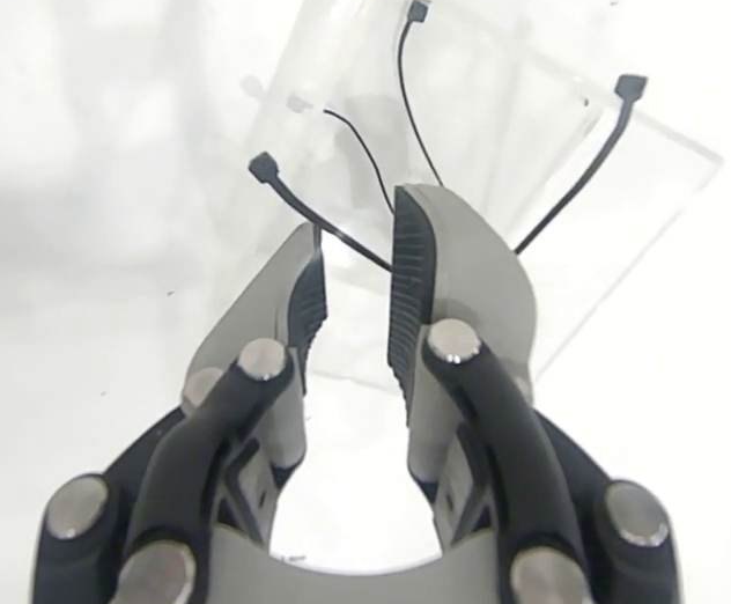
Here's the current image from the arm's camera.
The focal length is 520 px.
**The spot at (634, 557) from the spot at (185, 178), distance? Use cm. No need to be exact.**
~13 centimetres.

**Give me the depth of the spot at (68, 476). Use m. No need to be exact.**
~0.21 metres.

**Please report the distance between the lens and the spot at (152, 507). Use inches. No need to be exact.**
~3 inches.

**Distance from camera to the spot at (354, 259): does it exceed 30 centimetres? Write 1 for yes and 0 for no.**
0

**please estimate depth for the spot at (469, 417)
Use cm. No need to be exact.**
~8 centimetres.

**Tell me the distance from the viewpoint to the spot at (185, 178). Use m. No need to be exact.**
~0.14 metres.

